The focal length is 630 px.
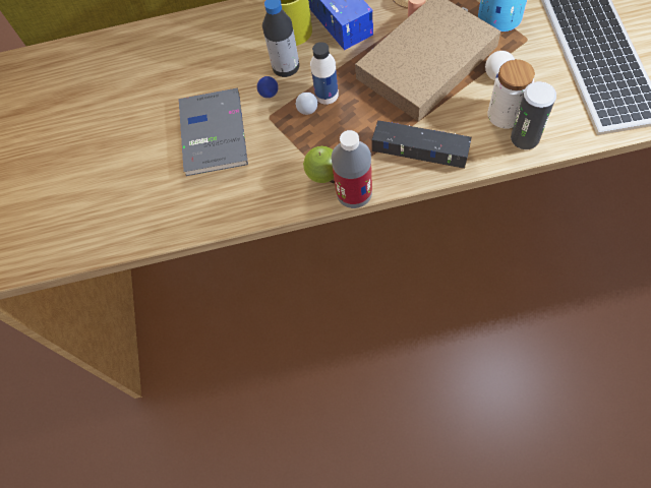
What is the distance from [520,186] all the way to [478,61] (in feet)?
2.896

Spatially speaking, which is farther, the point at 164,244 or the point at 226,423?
the point at 226,423

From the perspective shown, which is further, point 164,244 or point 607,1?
point 607,1

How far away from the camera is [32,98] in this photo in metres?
1.324

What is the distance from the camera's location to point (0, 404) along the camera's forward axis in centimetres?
188.2

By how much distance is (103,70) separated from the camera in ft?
4.395

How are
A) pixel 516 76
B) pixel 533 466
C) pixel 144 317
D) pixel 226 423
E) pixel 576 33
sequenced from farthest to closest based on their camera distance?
pixel 144 317 → pixel 226 423 → pixel 533 466 → pixel 576 33 → pixel 516 76

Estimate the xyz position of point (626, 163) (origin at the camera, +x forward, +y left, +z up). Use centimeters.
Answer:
(204.8, -98.0, 26.4)

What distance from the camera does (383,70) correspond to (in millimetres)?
1216

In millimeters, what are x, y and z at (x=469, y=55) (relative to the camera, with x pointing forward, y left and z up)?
(1214, -278, 365)

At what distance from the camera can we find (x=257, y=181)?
1.185 metres

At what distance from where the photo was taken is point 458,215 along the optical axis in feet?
6.629

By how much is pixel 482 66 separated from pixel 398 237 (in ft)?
2.707

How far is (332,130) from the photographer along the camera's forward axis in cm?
121.9

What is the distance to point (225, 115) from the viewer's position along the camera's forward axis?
1239 mm

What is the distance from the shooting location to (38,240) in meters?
1.171

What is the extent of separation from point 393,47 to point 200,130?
1.353ft

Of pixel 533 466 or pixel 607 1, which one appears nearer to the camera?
pixel 607 1

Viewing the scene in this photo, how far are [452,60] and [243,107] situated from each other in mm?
420

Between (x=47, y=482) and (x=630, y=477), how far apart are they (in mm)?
1589

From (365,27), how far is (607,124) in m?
0.507

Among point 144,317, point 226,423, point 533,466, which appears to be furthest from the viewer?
point 144,317

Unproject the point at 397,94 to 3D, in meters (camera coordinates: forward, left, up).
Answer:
(1.194, -0.136, 0.285)
